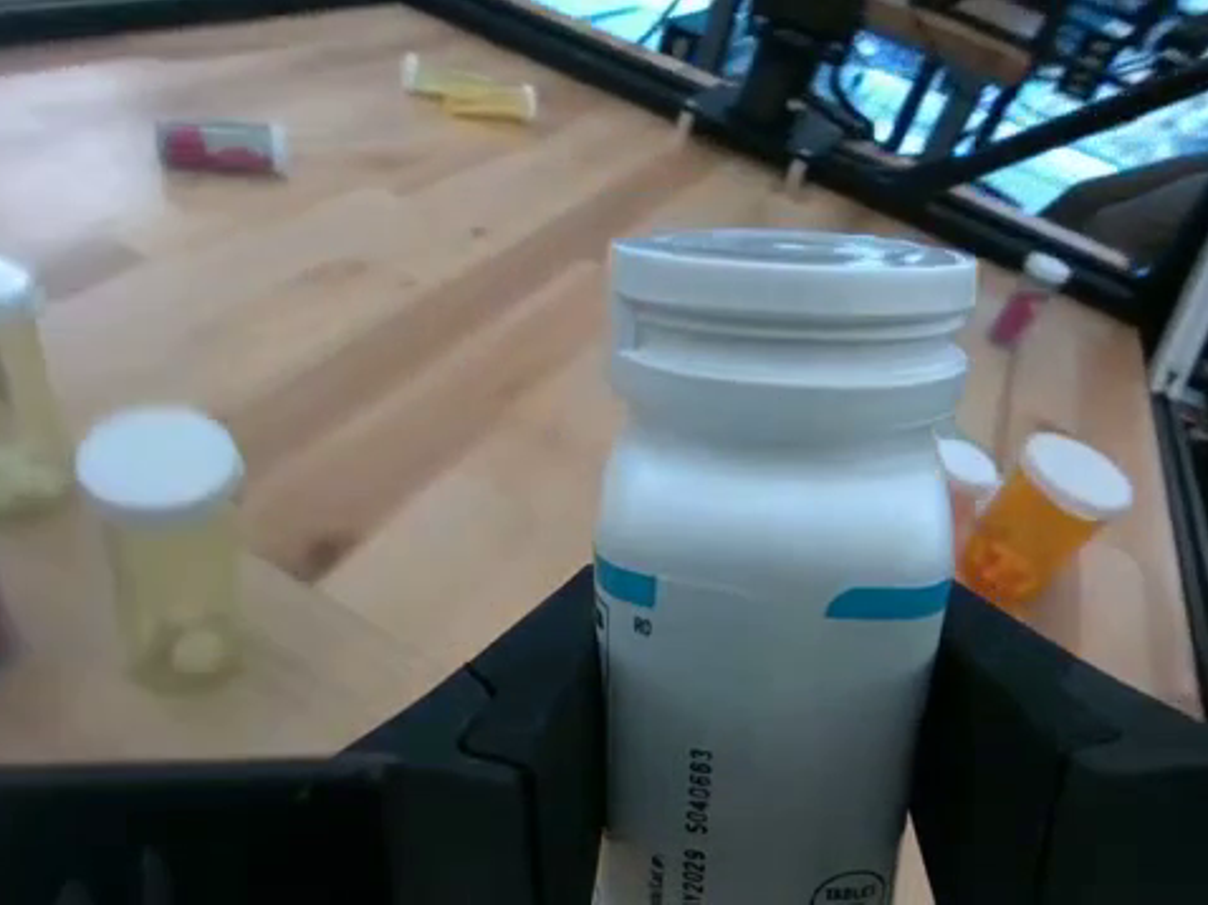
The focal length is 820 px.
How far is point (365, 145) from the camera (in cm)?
51.9
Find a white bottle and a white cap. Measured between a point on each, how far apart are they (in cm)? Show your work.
White bottle: pixel (789, 362), depth: about 7.1 cm
White cap: pixel (160, 461), depth: about 15.1 cm
Difference across the image: about 10.4 cm
Depth difference = 15.1 - 7.1 = 8.0 cm
Total distance = sqrt(difference across the image^2 + depth difference^2) = sqrt(10.4^2 + 8.0^2) = 13.1 cm
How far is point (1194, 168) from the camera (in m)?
2.143
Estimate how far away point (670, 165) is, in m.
0.646
